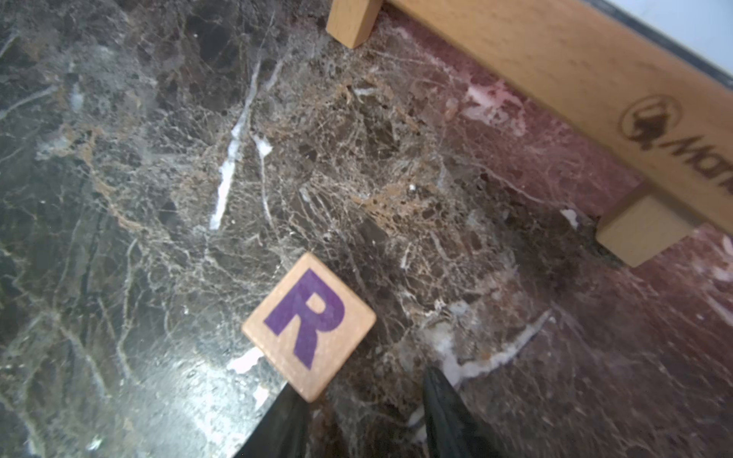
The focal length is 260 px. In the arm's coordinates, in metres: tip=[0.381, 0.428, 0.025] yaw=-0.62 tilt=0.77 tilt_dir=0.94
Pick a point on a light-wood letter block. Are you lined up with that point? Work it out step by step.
Light-wood letter block: pixel (311, 321)
Where the gripper would land if lowered straight down: (364, 379)
Gap right in the picture: about -0.016 m
Gap up in the picture: about 0.021 m
Picture right, in the arm's axes = (cos(yaw), sin(yaw)) = (cos(-0.62), sin(-0.62)) = (0.814, -0.581)
Picture up, in the arm's axes = (-sin(yaw), cos(yaw)) = (0.581, 0.814)
Move = gap right * picture right + gap up * picture up = -0.016 * (0.814, -0.581) + 0.021 * (0.581, 0.814) = (-0.001, 0.026) m
Target = tip + move = (0.381, 0.428) + (-0.001, 0.026) = (0.380, 0.454) m
Distance to move = sqrt((-0.001)^2 + 0.026^2) = 0.026 m
Lined up (within 0.02 m)? 0.026 >= 0.02, so no
